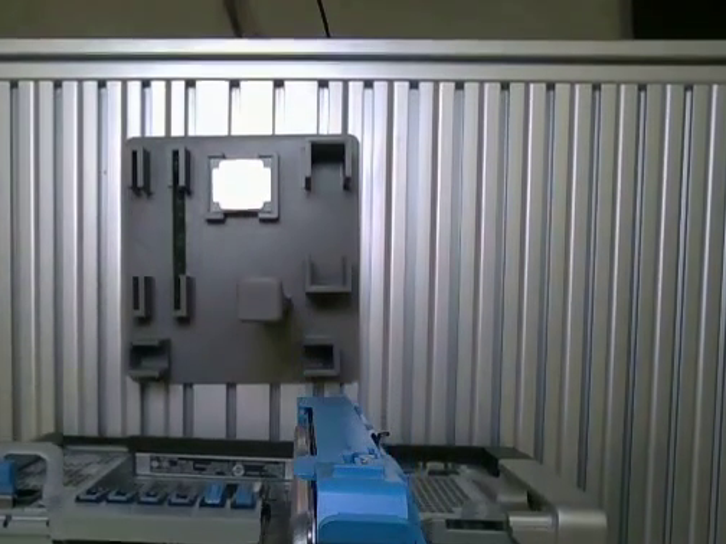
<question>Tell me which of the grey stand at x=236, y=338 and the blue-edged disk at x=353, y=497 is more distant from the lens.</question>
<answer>The grey stand</answer>
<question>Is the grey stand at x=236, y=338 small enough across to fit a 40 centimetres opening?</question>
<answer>Yes</answer>
